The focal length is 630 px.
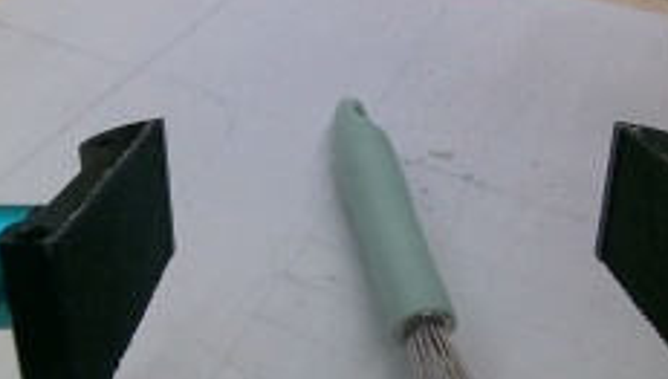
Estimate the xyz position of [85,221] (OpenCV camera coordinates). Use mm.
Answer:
(-29, 4, 72)

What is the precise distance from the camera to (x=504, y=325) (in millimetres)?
221

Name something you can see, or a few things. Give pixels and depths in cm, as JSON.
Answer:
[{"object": "mint-green handle", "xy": [383, 224], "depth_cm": 22.3}]

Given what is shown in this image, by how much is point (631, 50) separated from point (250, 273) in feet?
0.843

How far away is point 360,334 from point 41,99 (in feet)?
0.649

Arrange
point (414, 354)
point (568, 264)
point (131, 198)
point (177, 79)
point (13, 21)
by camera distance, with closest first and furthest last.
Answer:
point (131, 198), point (414, 354), point (568, 264), point (177, 79), point (13, 21)

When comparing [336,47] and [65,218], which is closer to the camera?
[65,218]

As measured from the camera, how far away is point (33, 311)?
0.218ft

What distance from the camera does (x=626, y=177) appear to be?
97 mm

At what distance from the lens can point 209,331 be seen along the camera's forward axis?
21.3 centimetres

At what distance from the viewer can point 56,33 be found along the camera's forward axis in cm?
34.6

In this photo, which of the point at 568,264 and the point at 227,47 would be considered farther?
the point at 227,47

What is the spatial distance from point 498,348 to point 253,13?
0.804 feet

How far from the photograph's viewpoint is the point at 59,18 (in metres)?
0.358

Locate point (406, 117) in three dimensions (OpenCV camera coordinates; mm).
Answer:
(35, -35, 303)

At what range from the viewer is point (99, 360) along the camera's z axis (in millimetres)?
77

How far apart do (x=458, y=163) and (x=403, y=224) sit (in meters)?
0.069

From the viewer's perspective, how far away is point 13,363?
0.662ft
